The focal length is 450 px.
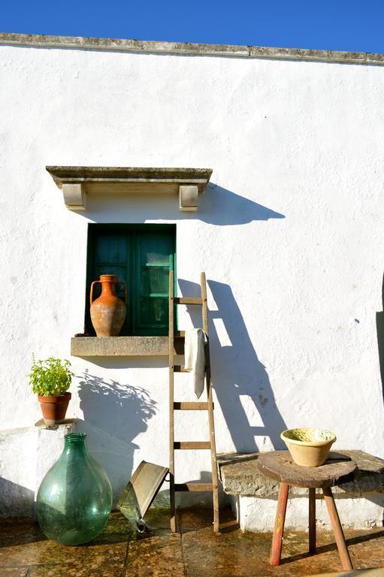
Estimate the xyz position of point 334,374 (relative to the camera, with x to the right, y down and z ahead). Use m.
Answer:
(1.29, 0.78, 4.04)

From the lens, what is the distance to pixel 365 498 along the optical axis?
3492 mm

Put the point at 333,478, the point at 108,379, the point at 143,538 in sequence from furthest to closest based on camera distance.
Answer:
the point at 108,379
the point at 143,538
the point at 333,478

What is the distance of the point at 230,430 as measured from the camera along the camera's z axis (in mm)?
3887

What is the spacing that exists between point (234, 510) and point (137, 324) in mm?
1776

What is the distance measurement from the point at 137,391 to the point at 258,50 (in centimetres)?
344

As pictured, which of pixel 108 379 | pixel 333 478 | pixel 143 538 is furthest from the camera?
pixel 108 379

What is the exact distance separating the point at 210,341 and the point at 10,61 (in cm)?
324

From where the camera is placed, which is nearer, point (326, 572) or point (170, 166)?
point (326, 572)

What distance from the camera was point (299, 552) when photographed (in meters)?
3.05

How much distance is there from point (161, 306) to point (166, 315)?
0.32ft

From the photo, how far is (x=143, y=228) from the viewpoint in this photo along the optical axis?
4211mm

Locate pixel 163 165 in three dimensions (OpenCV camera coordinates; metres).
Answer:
(-0.27, -1.15, 4.18)

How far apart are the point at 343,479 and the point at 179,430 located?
1.54 m

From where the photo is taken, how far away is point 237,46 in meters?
4.36

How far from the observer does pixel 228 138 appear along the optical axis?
428 centimetres

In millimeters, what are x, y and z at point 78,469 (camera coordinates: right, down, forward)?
(-803, 1285, 3170)

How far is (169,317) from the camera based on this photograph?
3.78 meters

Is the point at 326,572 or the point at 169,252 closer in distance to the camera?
the point at 326,572

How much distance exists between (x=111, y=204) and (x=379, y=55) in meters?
3.07

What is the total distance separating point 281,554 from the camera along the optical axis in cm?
304

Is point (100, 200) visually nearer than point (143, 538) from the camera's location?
No

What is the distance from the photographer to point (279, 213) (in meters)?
4.20
